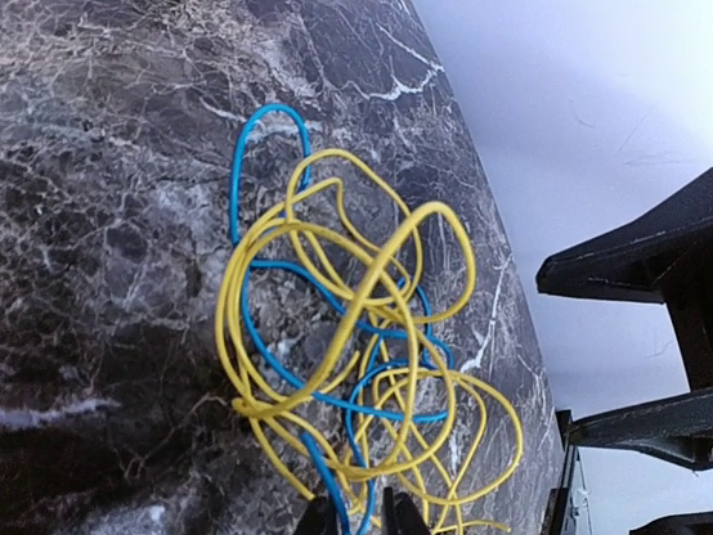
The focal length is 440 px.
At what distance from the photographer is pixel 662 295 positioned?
0.497 ft

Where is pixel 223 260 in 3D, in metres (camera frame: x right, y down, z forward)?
(-0.036, -0.002, 0.117)

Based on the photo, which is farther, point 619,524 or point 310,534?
point 619,524

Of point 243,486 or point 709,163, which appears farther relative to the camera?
point 709,163

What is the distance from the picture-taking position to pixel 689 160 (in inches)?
13.24

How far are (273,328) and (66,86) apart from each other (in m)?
0.087

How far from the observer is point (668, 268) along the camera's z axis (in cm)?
13.8

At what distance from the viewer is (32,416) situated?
0.215 feet

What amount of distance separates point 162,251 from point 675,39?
457 millimetres

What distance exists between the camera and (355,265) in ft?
0.553

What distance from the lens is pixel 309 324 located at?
5.51 inches

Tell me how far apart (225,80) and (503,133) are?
34.9 cm

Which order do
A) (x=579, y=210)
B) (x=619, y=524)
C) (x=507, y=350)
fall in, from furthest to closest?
(x=619, y=524) > (x=579, y=210) > (x=507, y=350)

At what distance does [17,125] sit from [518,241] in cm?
44.5

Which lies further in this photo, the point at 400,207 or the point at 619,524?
the point at 619,524

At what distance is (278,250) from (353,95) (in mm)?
105

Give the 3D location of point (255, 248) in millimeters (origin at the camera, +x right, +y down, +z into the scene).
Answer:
(-26, -5, 111)

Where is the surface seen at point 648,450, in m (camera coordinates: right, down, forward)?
(0.098, 0.061, 0.117)

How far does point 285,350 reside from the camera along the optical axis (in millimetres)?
128

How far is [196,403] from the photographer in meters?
0.098

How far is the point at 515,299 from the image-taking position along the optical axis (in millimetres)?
356

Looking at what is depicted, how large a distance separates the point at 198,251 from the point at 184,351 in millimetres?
27

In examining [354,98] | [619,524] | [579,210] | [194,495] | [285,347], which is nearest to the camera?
[194,495]
